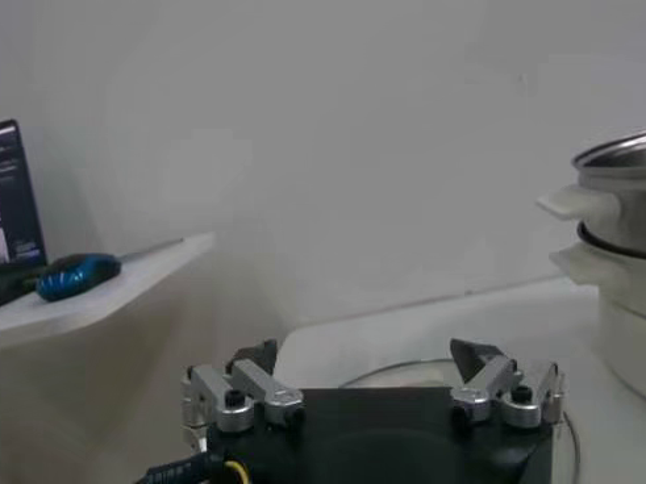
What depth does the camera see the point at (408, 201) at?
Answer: 28 in.
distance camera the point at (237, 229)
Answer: 30 in.
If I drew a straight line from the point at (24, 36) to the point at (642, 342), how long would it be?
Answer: 38 in.
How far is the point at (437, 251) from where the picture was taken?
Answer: 28 in.
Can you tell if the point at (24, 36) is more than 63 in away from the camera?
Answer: No.
